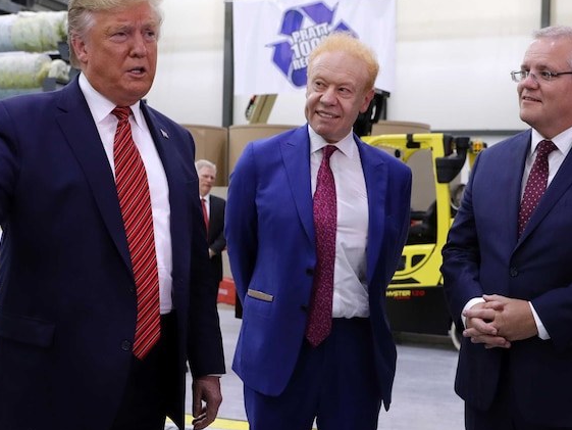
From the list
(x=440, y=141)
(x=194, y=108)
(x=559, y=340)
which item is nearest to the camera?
(x=559, y=340)

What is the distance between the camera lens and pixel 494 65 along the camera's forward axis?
14.2m

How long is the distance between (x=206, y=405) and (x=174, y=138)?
2.44 feet

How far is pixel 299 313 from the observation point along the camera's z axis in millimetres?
2229

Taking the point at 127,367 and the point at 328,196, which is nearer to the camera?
the point at 127,367

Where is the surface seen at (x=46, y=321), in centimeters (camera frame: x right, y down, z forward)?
(-52, 23, 165)

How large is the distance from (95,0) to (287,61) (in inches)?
348

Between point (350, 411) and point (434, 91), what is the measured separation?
12967 millimetres

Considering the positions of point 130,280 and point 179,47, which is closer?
point 130,280

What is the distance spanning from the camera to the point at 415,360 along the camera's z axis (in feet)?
22.1

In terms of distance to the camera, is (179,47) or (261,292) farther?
(179,47)

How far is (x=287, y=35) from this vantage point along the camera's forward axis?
413 inches

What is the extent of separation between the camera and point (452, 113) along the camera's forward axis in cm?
1445

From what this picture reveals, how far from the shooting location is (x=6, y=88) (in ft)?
24.8

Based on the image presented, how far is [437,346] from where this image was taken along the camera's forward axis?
7469mm

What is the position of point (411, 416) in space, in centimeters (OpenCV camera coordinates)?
(80, 129, 488)

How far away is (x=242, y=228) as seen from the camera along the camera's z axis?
2.44 metres

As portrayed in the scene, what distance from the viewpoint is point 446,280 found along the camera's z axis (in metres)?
2.35

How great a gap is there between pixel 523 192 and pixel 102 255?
123cm

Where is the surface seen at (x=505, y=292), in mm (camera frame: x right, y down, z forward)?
(619, 219, 2150)

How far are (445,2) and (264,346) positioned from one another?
1349 centimetres

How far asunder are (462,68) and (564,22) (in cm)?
194

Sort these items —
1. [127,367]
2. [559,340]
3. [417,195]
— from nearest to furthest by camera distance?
[127,367]
[559,340]
[417,195]
